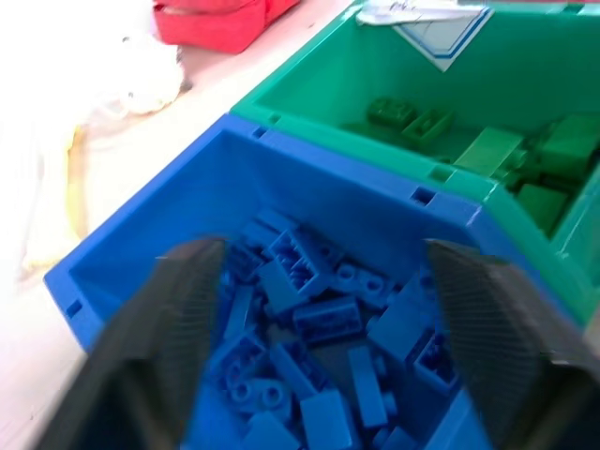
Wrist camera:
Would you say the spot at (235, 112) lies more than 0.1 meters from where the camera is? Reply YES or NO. YES
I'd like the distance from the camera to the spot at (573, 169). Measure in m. 0.194
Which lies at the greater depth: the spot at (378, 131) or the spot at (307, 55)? spot at (378, 131)
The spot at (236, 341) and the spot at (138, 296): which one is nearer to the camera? spot at (138, 296)
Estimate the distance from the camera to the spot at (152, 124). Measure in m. 0.431
